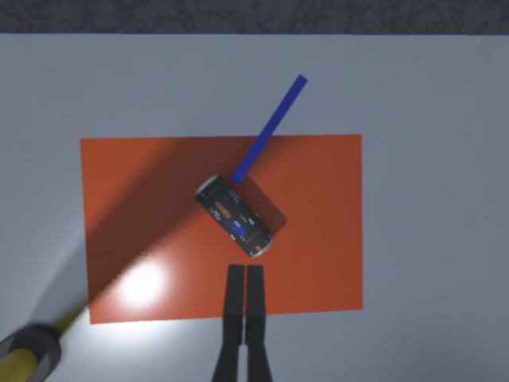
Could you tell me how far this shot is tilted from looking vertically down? 4°
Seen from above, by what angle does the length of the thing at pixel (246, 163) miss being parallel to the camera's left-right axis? 56°
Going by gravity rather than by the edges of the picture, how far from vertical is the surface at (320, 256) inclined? 90°
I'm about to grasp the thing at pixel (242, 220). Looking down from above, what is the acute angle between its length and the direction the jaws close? 46°
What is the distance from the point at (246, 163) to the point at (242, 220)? 9 cm
